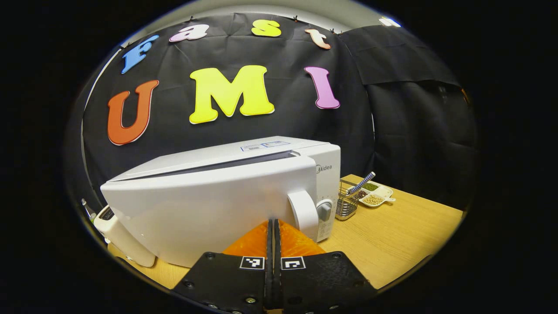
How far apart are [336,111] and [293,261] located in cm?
70.9

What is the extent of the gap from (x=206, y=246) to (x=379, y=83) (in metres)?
1.047

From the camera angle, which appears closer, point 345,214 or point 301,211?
point 301,211

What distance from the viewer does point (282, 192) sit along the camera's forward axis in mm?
138

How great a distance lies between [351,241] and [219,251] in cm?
26.6

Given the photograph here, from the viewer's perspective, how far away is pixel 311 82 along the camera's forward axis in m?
0.550

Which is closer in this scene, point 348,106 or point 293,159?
point 293,159

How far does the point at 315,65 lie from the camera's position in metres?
0.549

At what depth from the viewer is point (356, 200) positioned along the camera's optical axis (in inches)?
12.32

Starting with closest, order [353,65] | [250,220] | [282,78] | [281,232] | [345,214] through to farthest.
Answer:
1. [281,232]
2. [250,220]
3. [345,214]
4. [282,78]
5. [353,65]

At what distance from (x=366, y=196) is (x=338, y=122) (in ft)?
1.415

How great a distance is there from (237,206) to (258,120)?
1.443 feet

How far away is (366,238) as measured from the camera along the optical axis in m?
0.217

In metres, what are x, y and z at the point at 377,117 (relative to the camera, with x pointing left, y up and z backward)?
(-0.614, 0.293, -0.658)

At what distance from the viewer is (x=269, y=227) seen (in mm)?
122

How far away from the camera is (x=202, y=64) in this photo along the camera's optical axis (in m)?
0.377

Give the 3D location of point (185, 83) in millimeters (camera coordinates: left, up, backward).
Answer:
(351, 333, -370)

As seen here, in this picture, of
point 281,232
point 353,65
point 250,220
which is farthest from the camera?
point 353,65

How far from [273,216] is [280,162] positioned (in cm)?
6.8

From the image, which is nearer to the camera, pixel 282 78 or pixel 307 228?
pixel 307 228

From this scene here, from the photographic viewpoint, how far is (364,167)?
0.739 m

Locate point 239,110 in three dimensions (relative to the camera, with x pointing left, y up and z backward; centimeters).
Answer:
(14.3, 20.8, -47.8)

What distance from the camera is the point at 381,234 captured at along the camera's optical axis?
0.209 m
